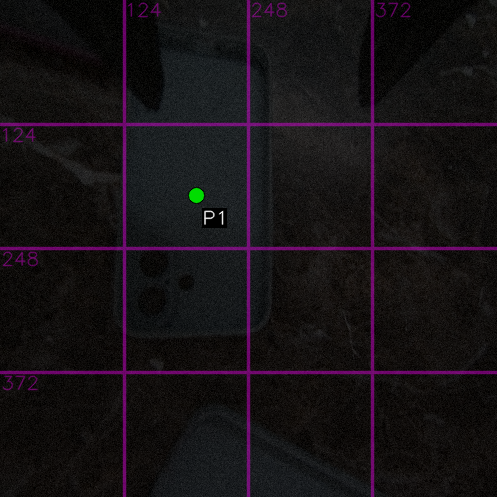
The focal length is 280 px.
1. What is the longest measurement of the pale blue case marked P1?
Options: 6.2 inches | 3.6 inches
6.2 inches
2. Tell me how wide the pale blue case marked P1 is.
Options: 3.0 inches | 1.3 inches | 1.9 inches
3.0 inches
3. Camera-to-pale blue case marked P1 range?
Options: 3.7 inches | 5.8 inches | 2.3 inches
5.8 inches
